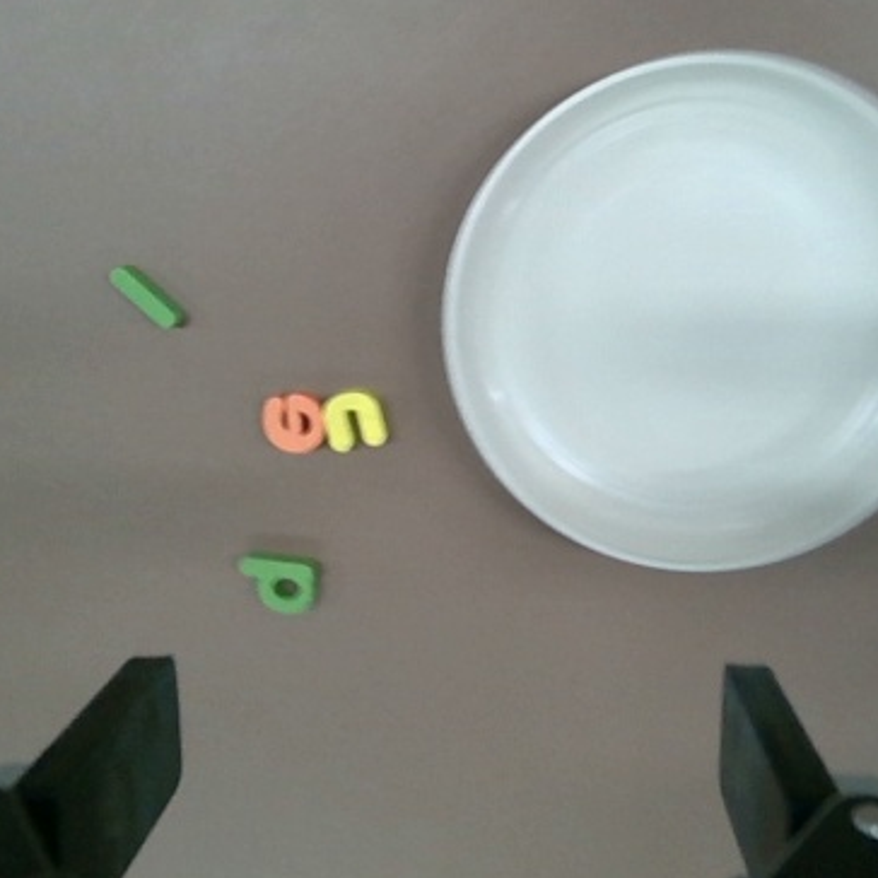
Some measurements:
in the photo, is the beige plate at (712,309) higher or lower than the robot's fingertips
higher
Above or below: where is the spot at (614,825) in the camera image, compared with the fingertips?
below
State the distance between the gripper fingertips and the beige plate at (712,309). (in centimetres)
about 23.8 centimetres
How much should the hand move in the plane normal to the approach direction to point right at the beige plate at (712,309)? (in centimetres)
right by 9.0 centimetres, up by 5.0 centimetres
